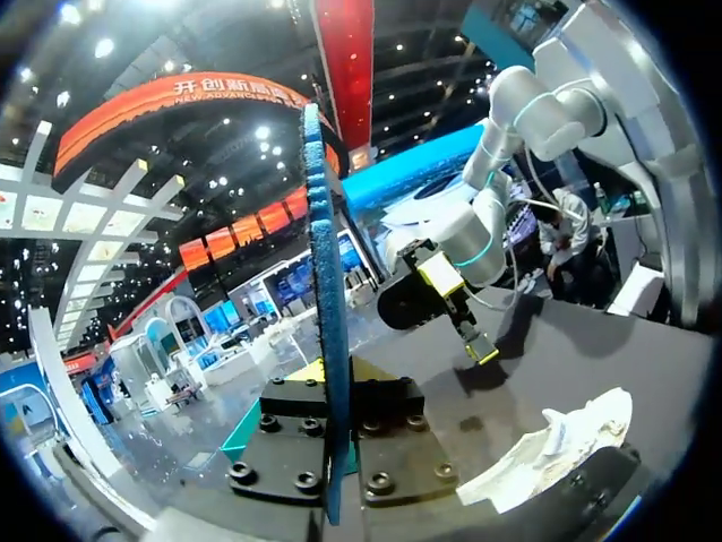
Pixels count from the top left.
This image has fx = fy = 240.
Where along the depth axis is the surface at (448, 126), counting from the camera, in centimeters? approximately 680.0 centimeters
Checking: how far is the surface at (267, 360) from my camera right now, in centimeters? approximately 493.7 centimeters
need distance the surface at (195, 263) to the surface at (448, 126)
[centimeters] approximately 969.6 centimeters
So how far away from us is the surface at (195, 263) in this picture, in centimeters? approximately 645.0 centimeters
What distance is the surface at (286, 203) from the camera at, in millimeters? approximately 7275 millimeters
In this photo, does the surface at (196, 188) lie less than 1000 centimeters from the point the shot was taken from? yes
